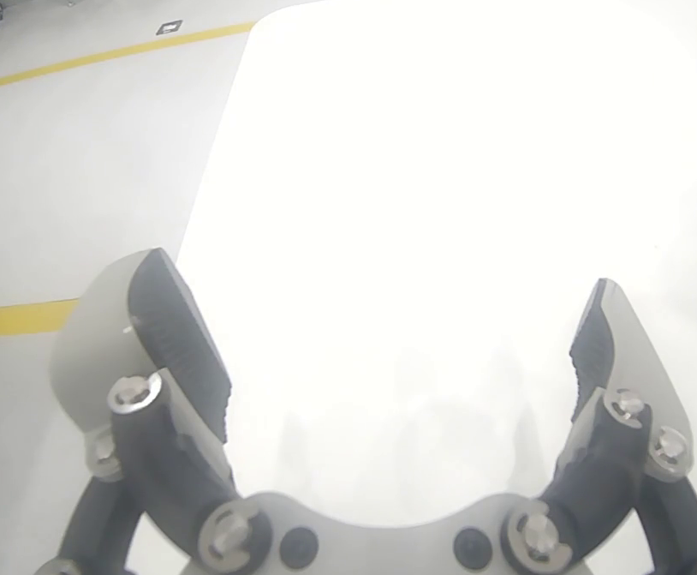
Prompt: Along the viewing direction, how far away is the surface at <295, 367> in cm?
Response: 24 cm.

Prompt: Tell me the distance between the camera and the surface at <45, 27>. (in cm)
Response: 252 cm.

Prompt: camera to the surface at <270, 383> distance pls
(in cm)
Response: 23 cm.

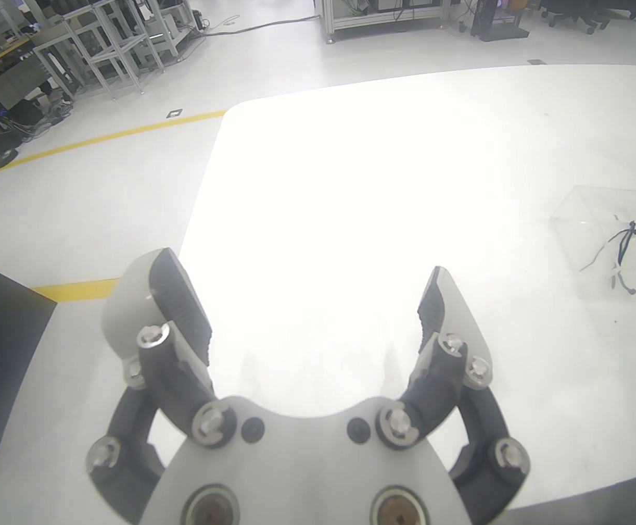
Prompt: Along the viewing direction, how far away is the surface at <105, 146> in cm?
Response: 188 cm.

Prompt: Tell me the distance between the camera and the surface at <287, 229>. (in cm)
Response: 28 cm.

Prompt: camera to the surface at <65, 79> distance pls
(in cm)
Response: 270 cm.

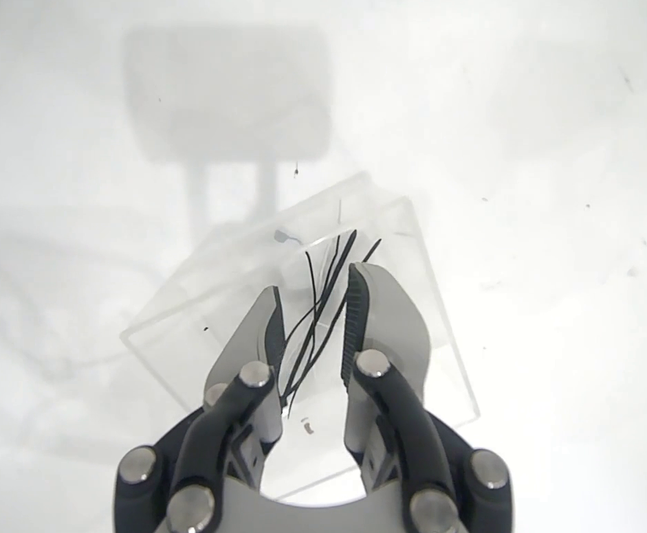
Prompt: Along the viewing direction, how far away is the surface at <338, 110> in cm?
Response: 12 cm.

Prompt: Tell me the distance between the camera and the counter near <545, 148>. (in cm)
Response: 14 cm.

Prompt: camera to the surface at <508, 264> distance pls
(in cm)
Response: 15 cm.

